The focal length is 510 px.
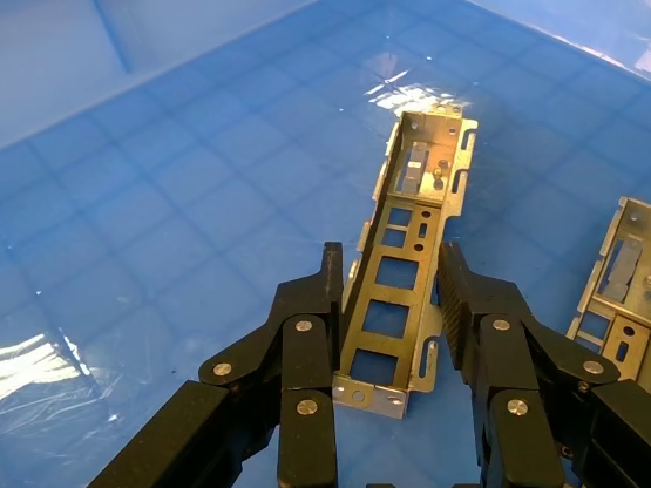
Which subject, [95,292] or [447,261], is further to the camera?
[95,292]

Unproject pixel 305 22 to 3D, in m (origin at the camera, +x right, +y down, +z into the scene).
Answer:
(-0.012, -0.139, 0.326)

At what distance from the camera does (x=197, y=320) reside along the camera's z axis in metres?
0.198

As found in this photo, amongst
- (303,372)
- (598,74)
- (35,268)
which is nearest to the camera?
(303,372)

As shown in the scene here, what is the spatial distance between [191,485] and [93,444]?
0.331 feet

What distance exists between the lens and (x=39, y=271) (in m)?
0.221

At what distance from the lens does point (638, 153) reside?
22.9 centimetres

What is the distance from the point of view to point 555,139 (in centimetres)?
23.9

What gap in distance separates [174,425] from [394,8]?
30.7 cm

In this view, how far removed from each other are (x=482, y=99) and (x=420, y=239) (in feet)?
0.348

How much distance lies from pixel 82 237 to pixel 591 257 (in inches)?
8.46

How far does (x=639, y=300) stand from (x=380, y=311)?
0.305 ft

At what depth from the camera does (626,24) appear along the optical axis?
10.11 inches

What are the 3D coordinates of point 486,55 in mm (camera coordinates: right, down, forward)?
(92, -107, 287)

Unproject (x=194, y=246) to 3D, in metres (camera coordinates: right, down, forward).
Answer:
(-0.055, 0.001, 0.221)

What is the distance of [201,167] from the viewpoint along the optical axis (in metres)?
0.252

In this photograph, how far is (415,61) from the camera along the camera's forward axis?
0.290 metres

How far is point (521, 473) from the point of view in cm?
7.6

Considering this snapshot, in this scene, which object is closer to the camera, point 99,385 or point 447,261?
point 447,261

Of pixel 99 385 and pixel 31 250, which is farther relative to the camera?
pixel 31 250

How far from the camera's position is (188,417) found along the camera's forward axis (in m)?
0.094

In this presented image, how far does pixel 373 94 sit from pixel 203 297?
0.144 meters

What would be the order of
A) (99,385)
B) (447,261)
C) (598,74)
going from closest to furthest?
1. (447,261)
2. (99,385)
3. (598,74)
